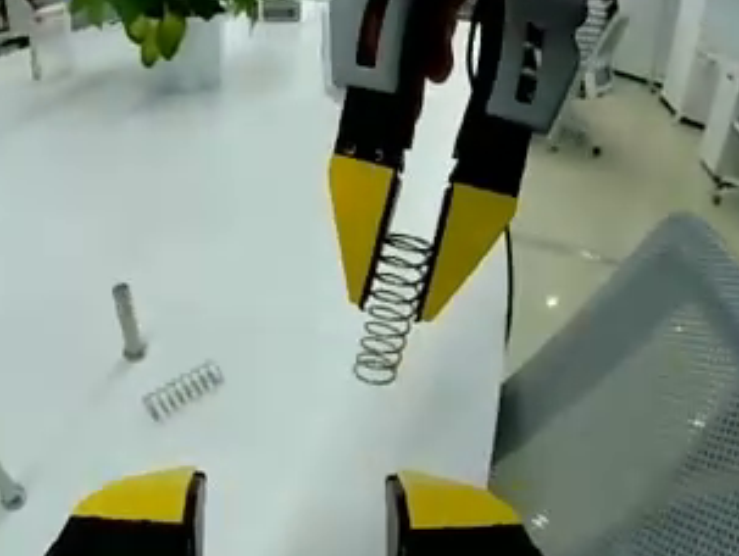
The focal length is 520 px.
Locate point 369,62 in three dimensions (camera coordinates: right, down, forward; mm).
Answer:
(1, -66, 149)

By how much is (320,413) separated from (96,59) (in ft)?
3.246

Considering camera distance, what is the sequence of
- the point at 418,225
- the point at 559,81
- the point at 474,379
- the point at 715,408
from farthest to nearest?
the point at 418,225 > the point at 474,379 > the point at 715,408 > the point at 559,81

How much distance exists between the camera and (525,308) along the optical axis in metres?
1.692

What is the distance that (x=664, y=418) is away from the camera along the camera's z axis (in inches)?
9.35

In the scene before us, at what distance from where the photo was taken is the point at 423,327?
0.379m

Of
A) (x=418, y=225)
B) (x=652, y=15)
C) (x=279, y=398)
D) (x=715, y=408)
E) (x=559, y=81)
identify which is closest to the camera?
(x=559, y=81)

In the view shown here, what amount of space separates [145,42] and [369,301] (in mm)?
656

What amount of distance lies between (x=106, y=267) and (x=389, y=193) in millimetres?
321

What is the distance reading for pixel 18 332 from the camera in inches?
12.29

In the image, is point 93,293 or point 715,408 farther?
point 93,293

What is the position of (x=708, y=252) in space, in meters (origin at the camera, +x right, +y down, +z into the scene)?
(0.178, -0.010, 0.228)

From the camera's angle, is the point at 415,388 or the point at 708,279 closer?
the point at 708,279

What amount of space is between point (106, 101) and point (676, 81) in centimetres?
482.0

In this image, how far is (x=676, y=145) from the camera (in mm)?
3386

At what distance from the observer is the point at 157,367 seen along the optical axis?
31.6 centimetres

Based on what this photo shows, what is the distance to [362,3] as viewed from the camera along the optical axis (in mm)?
145

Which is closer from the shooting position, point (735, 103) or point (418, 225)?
point (418, 225)

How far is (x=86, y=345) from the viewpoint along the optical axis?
0.319 m

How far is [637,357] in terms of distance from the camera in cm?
26.4

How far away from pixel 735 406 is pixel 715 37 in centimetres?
477.3

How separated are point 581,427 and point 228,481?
209 millimetres

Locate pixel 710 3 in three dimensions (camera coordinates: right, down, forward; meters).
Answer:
(3.024, -2.216, 3.238)
